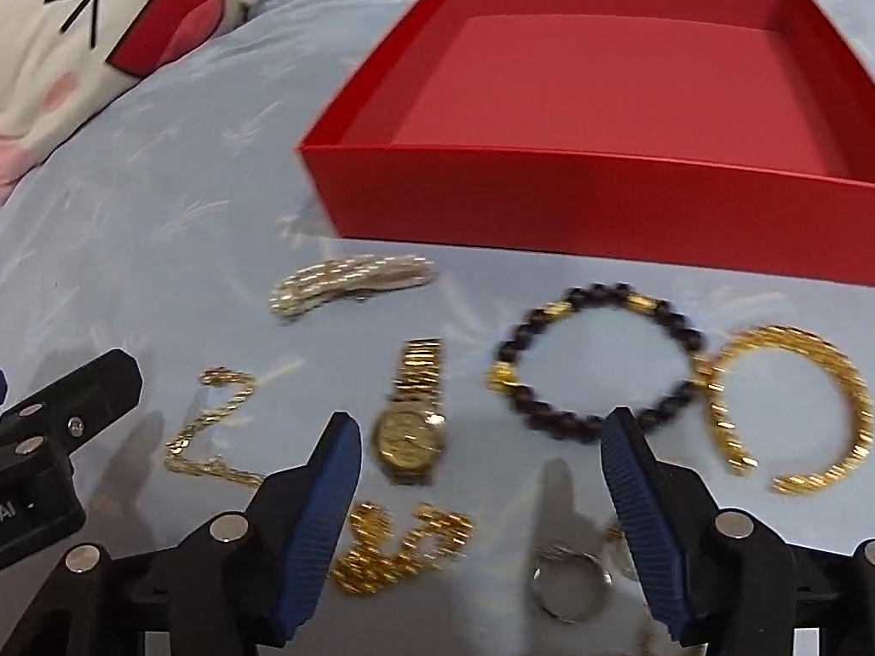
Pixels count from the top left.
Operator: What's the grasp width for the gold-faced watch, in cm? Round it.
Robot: I'd put it at 2 cm.
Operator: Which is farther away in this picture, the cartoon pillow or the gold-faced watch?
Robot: It would be the cartoon pillow.
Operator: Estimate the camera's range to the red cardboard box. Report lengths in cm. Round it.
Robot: 26 cm.
